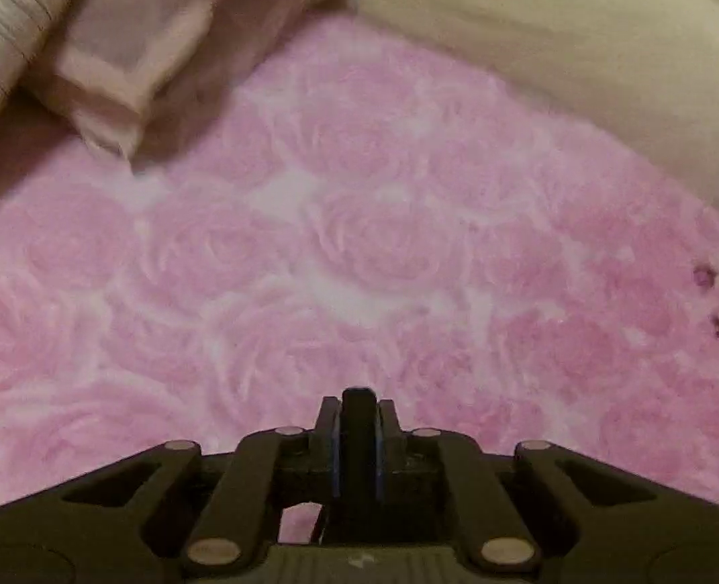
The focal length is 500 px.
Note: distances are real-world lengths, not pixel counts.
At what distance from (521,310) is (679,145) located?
42.9 cm

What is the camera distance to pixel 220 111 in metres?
0.460

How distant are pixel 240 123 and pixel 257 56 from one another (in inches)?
4.35

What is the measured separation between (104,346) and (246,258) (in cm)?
12.7

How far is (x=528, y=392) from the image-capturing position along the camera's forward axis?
1.215 ft

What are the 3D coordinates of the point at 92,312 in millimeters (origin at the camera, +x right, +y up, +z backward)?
(-194, -14, -329)

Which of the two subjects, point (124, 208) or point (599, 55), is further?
point (599, 55)

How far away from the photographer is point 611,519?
0.063m

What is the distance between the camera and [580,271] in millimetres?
455

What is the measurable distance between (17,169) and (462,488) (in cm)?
45.6

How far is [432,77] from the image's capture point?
1.865 feet

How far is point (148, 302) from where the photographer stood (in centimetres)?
34.2

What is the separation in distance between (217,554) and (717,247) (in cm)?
69.8

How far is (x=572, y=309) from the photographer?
428mm

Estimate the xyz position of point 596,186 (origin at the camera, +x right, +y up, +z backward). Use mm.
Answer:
(276, 125, -533)

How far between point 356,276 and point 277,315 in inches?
2.85

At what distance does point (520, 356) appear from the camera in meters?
0.388

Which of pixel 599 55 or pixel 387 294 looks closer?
pixel 387 294

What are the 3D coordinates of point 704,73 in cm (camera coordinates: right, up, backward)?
(46.7, 30.3, -51.7)

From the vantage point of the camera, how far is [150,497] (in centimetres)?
7.2
